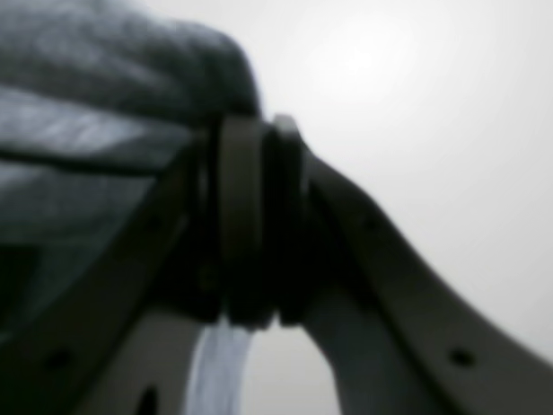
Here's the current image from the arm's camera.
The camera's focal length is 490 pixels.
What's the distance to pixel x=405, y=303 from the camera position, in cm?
Pixel x=405, y=303 has a depth from the camera of 6.7 cm.

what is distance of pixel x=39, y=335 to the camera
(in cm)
The depth of pixel x=39, y=335 is 6.1 cm.

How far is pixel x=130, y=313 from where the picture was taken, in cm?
The z-distance from the camera to pixel x=130, y=313 is 6.5 cm.

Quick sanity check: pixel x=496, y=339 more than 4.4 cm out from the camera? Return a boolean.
true

